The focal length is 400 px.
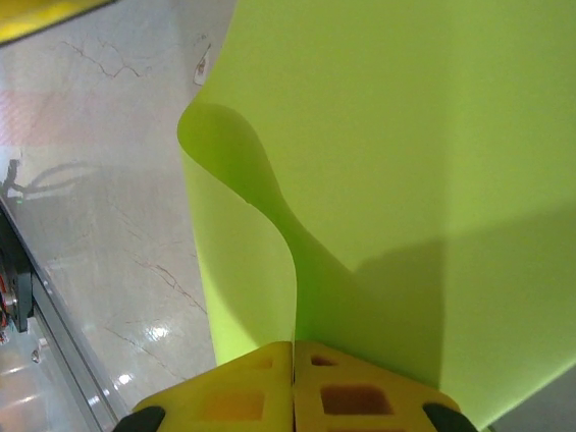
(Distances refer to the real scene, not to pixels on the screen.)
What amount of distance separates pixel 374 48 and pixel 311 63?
14 millimetres

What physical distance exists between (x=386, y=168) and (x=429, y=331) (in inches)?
1.16

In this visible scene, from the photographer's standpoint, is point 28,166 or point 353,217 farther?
point 28,166

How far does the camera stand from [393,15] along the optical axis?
6.5 cm

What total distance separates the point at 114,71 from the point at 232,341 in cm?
10.5

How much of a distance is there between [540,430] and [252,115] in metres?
0.079

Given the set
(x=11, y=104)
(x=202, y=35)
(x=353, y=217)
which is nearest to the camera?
(x=353, y=217)

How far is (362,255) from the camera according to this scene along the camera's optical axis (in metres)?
0.077

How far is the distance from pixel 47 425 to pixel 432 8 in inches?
16.22

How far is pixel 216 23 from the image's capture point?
100 mm

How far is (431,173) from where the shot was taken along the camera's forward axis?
65mm

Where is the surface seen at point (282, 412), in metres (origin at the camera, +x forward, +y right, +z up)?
(0.062, -0.001, -0.031)

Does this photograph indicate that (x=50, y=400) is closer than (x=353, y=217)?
No

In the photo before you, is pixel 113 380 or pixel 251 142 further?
pixel 113 380

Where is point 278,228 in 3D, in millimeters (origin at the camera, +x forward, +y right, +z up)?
(91, -2, -3)

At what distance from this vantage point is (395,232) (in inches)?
2.81

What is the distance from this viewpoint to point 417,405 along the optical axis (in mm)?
63

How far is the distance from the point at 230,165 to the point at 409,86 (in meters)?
0.050

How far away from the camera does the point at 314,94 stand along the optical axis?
0.079 m

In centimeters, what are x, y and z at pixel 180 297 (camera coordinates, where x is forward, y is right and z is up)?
(13.5, -3.6, -2.7)

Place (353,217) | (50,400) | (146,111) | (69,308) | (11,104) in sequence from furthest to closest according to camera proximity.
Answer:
(50,400) → (11,104) → (69,308) → (146,111) → (353,217)

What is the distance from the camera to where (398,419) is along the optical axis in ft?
0.196

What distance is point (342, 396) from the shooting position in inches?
2.81
